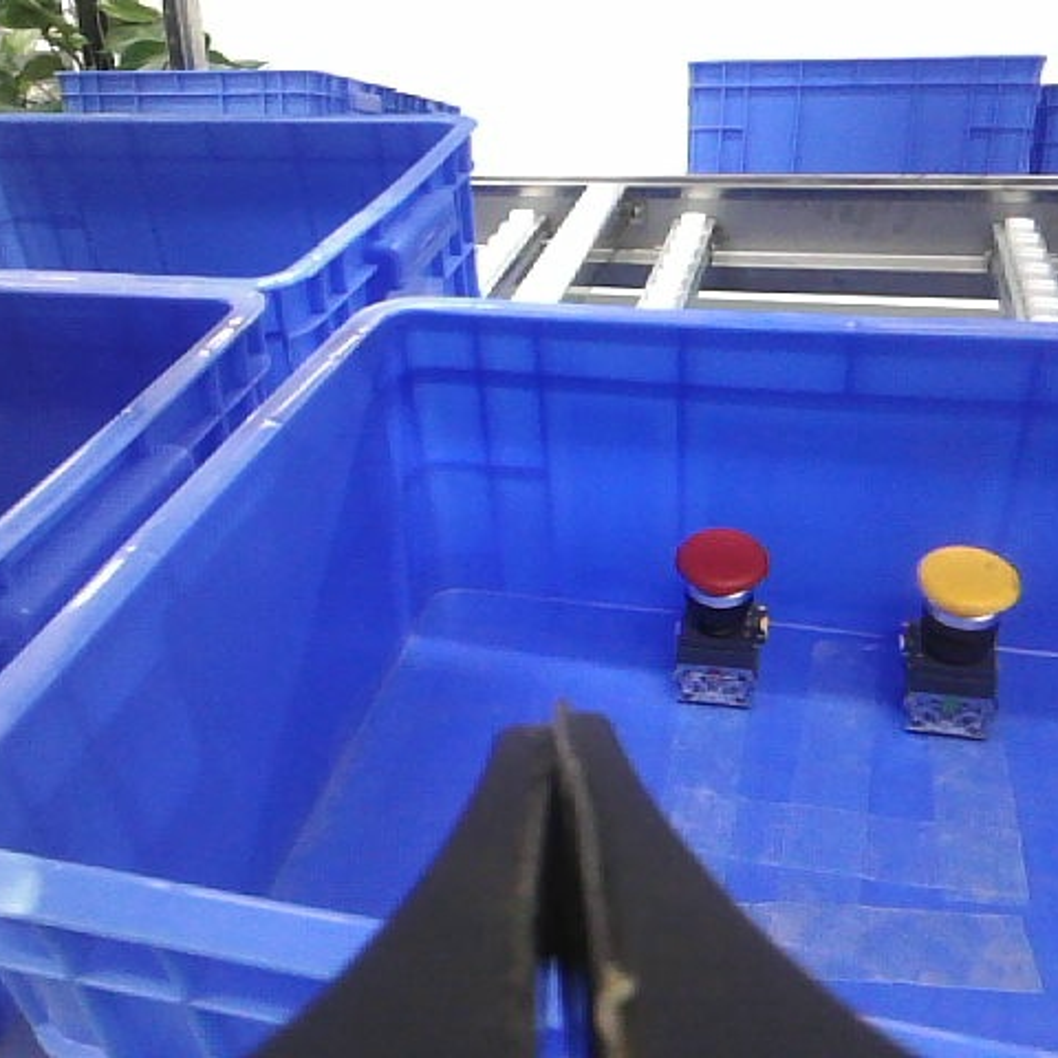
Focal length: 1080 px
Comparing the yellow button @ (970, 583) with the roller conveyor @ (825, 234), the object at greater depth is the roller conveyor.
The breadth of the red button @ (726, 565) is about 36 millimetres.
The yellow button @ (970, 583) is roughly 36 millimetres across.
